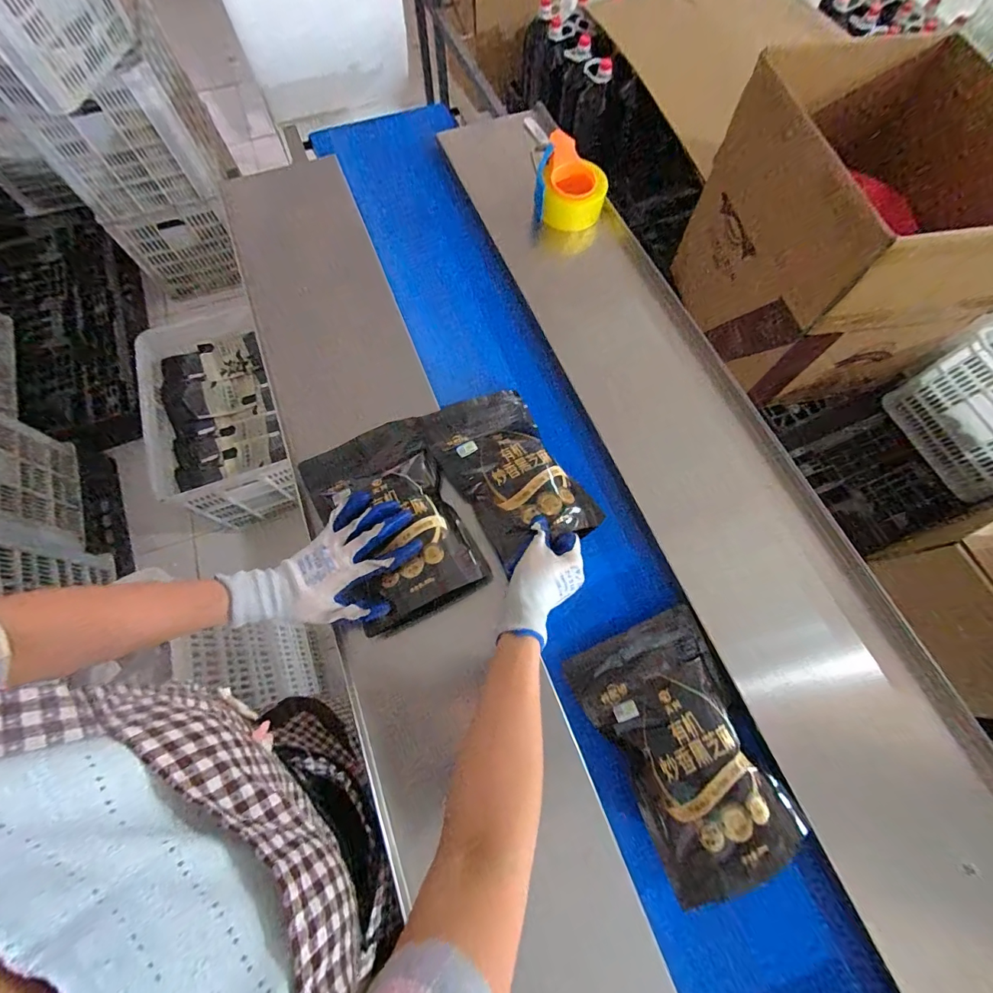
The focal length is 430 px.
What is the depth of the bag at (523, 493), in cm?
58.7
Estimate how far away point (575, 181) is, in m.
0.737
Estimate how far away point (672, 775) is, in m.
0.457
